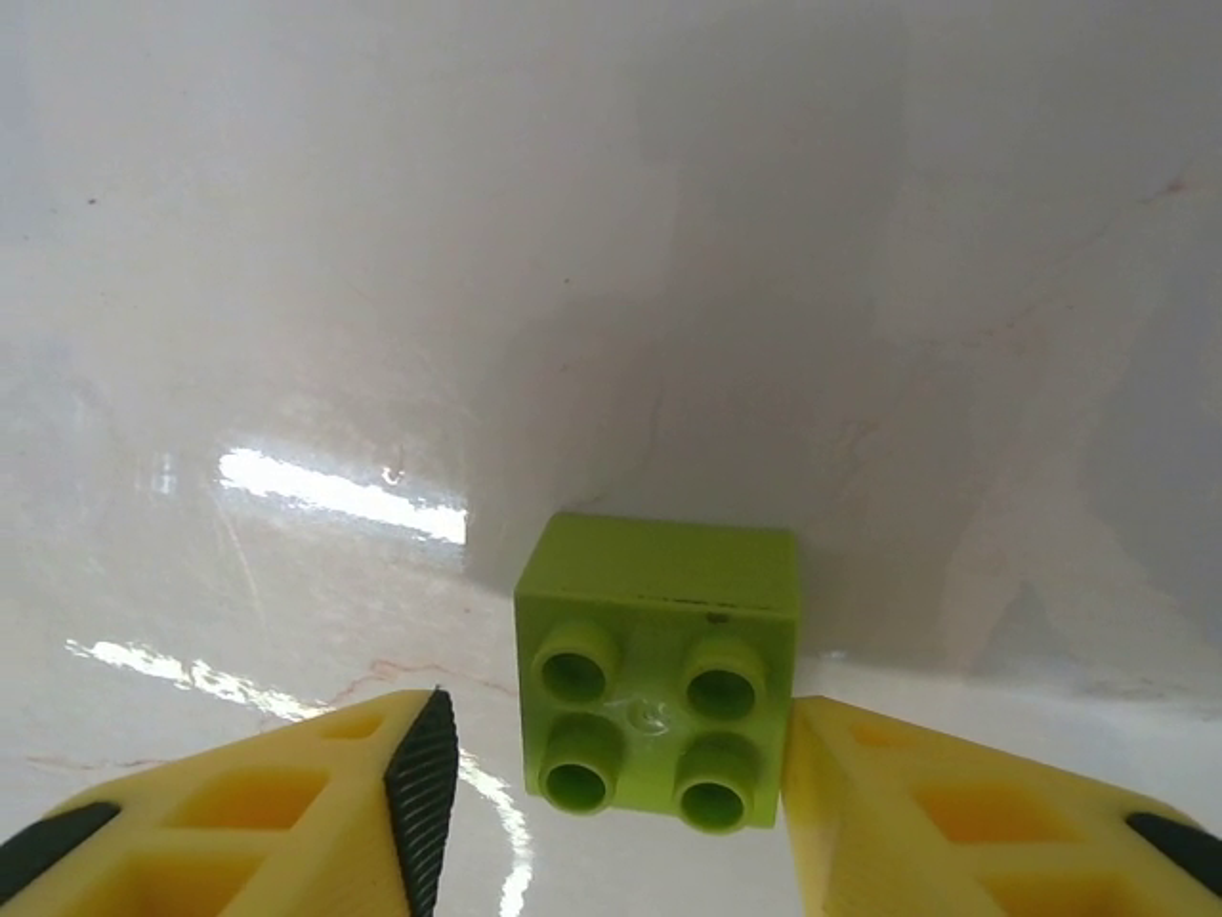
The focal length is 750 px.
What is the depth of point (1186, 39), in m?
0.069
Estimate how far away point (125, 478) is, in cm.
11.1
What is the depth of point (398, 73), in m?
0.082
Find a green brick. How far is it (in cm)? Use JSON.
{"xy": [655, 625], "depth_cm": 8.4}
